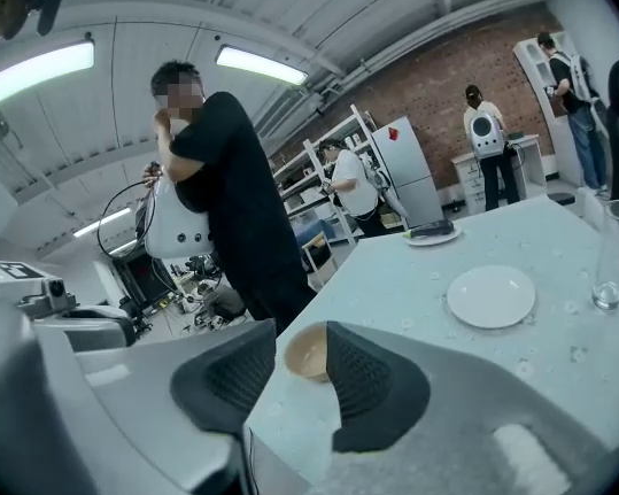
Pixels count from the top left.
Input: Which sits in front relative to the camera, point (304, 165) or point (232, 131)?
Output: point (232, 131)
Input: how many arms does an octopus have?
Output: eight
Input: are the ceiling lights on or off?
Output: on
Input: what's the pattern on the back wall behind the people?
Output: red-brown brickwork
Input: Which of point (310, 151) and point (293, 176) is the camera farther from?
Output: point (293, 176)
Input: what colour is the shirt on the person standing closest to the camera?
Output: The closest person's shirt is black.
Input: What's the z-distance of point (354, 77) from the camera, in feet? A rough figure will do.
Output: 6
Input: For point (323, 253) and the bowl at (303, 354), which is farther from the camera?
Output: point (323, 253)
